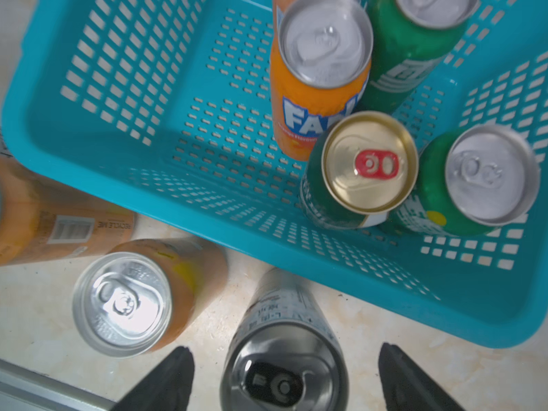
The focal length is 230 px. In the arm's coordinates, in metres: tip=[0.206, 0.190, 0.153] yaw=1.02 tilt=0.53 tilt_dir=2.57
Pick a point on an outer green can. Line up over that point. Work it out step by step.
Outer green can: at (475, 189)
Where the gripper would land: (288, 346)
Offset right in the image ≈ 0.105 m
Offset up in the image ≈ 0.068 m
Image right, in the arm's axes = (cos(yaw), sin(yaw)) = (cos(1.02), sin(1.02)) = (0.523, 0.852)
Image up, in the arm's axes = (-sin(yaw), cos(yaw)) = (-0.852, 0.523)
Move = offset right · image right + offset up · image up = 0.105 · (0.523, 0.852) + 0.068 · (-0.852, 0.523) = (-0.003, 0.125) m
Target = tip + move = (0.206, 0.190) + (-0.003, 0.125) = (0.203, 0.315) m
Distance to move = √((-0.003)² + 0.125²) = 0.125 m
Lined up before moving (within 0.02 m)? 0.125 ≥ 0.02, so no
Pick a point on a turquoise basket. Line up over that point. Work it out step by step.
Turquoise basket: at (137, 113)
Where the gripper would land: (288, 346)
Offset right in the image ≈ -0.130 m
Offset up in the image ≈ 0.139 m
Image right, in the arm's axes = (cos(yaw), sin(yaw)) = (cos(1.02), sin(1.02)) = (0.523, 0.852)
Image up, in the arm's axes = (-sin(yaw), cos(yaw)) = (-0.852, 0.523)
Move = offset right · image right + offset up · image up = -0.130 · (0.523, 0.852) + 0.139 · (-0.852, 0.523) = (-0.186, -0.038) m
Target = tip + move = (0.206, 0.190) + (-0.186, -0.038) = (0.020, 0.152) m
Distance to move = √((-0.186)² + (-0.038)²) = 0.190 m
Lined up before moving (within 0.02 m)? 0.190 ≥ 0.02, so no
